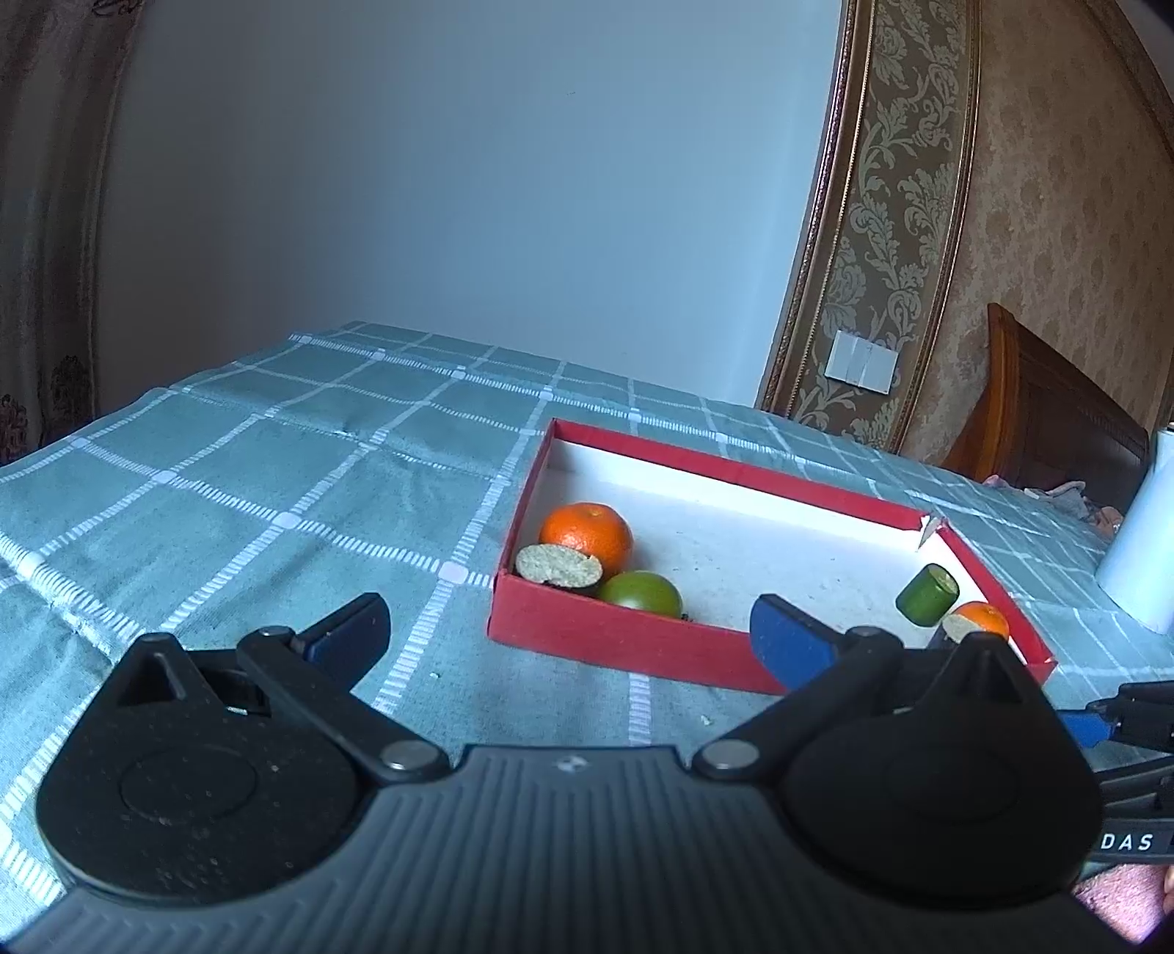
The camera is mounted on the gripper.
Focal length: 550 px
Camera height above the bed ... 15.0 cm.
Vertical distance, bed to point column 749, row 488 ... 2.1 cm.
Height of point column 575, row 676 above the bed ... 0.0 cm.
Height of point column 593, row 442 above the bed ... 2.6 cm.
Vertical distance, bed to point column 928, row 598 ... 2.0 cm.
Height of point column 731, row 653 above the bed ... 2.3 cm.
